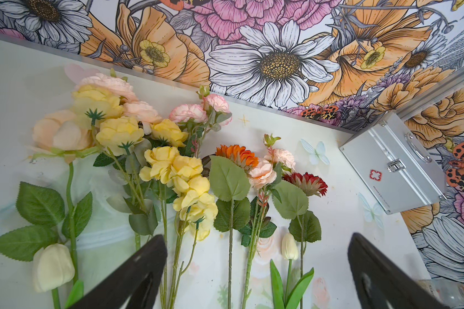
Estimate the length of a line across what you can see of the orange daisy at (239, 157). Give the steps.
Real size: about 7.9 cm
Endpoints: (221, 145), (255, 167)
Size in pixels = sqrt((255 - 221)^2 + (167 - 145)^2) = 40 px
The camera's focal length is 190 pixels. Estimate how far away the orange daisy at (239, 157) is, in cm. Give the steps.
Depth = focal length * real size / size in pixels = 190 * 7.9 / 40 = 37.5 cm
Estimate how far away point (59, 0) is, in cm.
30.5
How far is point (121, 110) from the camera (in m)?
0.281
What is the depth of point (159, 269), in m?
0.090
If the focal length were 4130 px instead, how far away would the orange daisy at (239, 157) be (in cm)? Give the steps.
Depth = focal length * real size / size in pixels = 4130 * 7.9 / 40 = 815.7 cm
